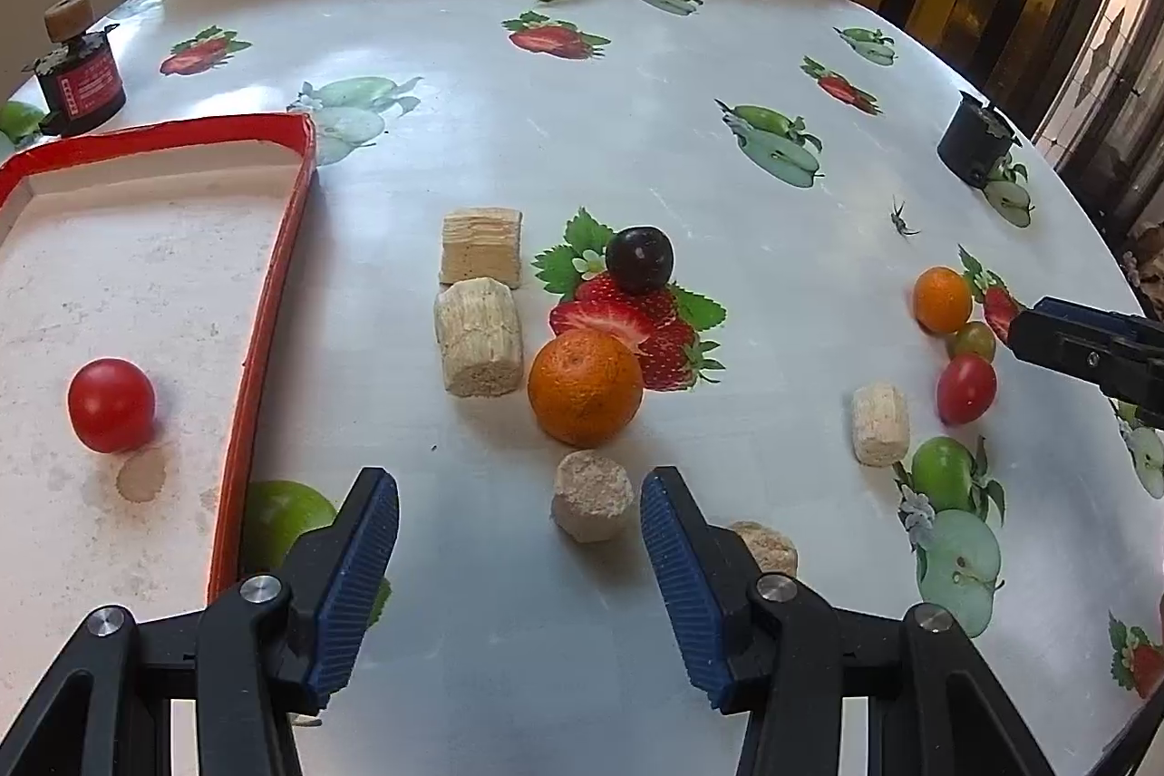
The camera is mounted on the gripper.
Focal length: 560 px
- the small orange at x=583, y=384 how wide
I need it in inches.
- The small orange at x=583, y=384 is roughly 1.4 inches across.
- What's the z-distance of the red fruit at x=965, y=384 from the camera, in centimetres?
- From the viewpoint of this photo, the red fruit at x=965, y=384 is 18.6 centimetres away.
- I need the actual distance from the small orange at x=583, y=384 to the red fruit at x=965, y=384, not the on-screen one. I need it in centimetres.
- The vector from the small orange at x=583, y=384 to the red fruit at x=965, y=384 has a length of 17.9 centimetres.
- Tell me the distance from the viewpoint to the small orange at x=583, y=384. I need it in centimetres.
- The depth of the small orange at x=583, y=384 is 16.3 centimetres.
